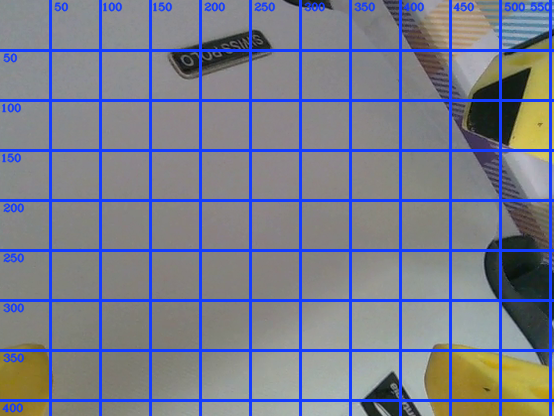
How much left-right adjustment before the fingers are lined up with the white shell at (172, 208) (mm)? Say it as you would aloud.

Left by twenty-four millimetres.

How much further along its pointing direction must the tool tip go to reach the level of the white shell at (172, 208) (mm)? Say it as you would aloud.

Sixty-three millimetres.

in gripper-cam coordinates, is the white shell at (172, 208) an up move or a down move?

Up.

